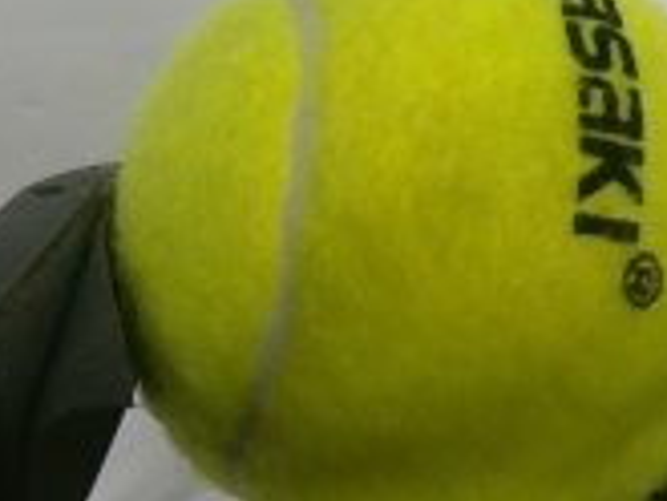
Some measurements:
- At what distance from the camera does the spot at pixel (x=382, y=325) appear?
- 6.1 centimeters
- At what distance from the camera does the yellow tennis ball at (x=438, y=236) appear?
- 6.0 centimeters
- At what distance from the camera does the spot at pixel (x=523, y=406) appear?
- 6.3 centimeters
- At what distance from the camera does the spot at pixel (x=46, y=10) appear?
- 17.8 centimeters
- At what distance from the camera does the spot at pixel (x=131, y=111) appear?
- 18.5 centimeters
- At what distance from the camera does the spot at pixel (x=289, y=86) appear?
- 6.4 centimeters
